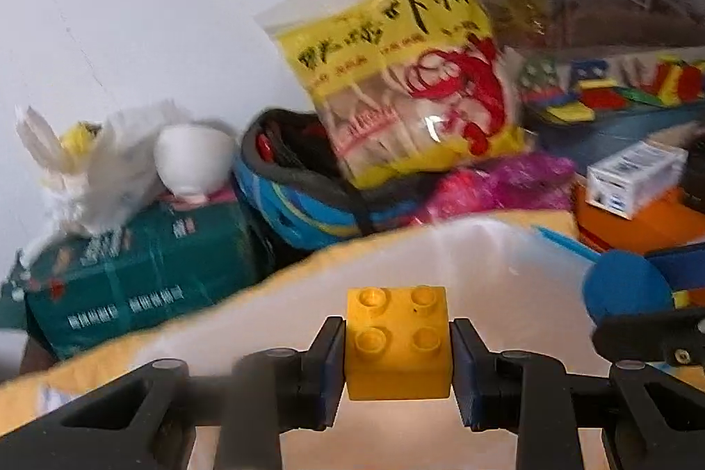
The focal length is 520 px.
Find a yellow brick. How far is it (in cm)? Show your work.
Location: (395, 345)
Edges: (395, 288), (398, 399)
Size in pixels = √((398 − 395)² + (399 − 288)²) = 111 px
Physical size ≈ 3.1 cm
Depth = focal length × physical size ÷ size in pixels = 520 × 3.1 ÷ 111 = 14.5 cm
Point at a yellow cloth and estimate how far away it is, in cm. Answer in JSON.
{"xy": [5, 404], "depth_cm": 33.8}
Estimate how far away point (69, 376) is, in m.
0.371
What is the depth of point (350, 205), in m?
0.528
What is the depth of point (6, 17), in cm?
46.0
